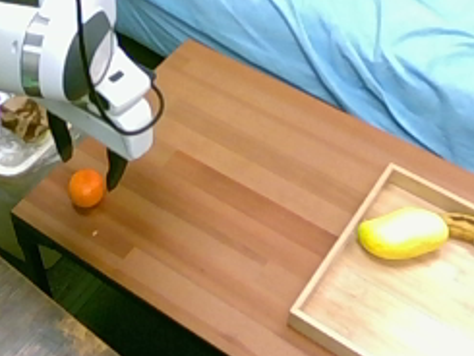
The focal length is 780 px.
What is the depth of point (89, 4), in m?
0.838
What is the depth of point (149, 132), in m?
0.971
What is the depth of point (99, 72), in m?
0.837
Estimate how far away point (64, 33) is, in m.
0.804
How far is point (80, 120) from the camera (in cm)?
100.5
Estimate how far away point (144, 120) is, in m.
0.952
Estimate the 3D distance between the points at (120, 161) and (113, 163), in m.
0.014
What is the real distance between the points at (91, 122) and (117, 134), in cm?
4.3
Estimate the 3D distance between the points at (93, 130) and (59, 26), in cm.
22.1
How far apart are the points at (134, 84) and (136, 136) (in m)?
0.066
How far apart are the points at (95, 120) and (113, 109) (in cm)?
7.2
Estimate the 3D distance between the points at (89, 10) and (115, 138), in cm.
19.9
